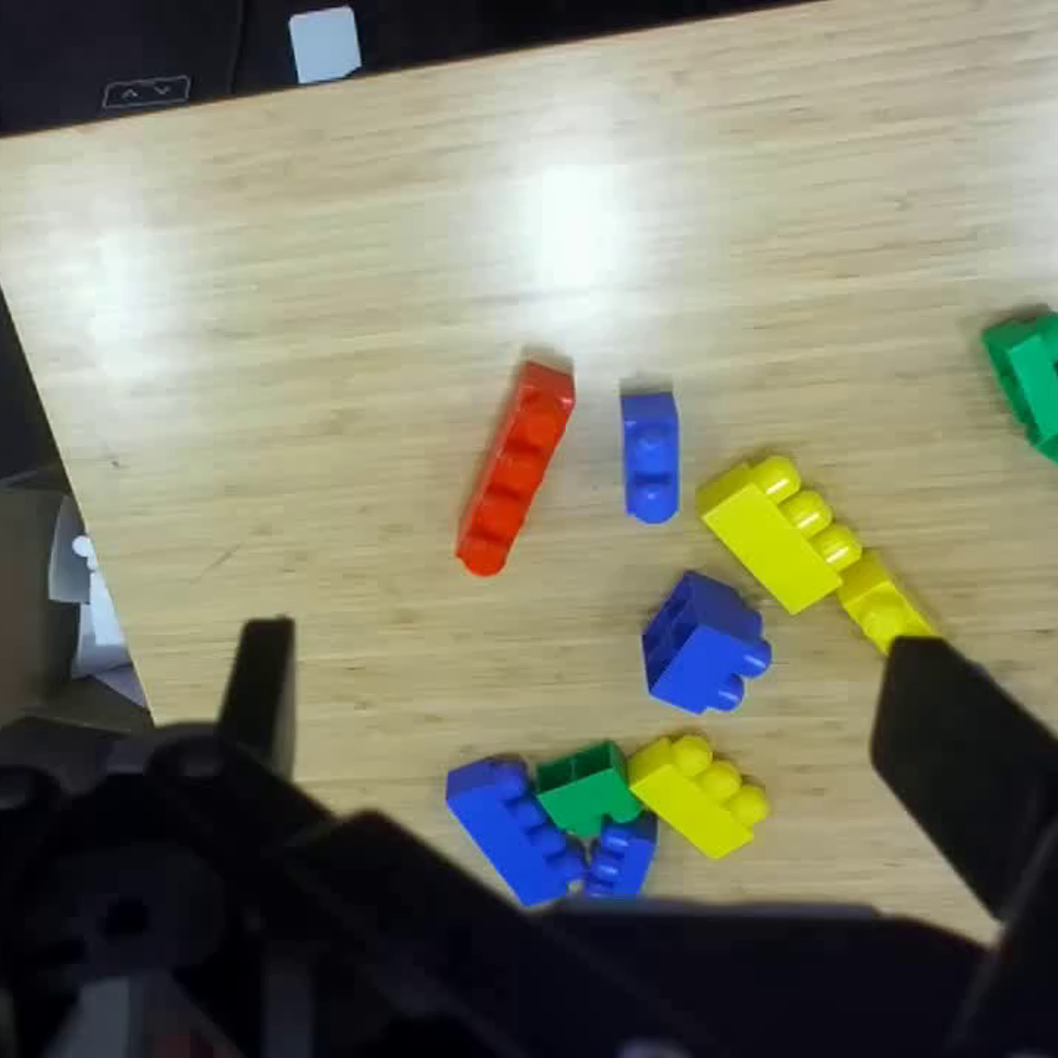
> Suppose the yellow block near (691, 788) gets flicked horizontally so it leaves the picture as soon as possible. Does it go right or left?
right
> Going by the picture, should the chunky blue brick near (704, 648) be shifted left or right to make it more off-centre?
right
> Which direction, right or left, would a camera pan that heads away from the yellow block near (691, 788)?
left
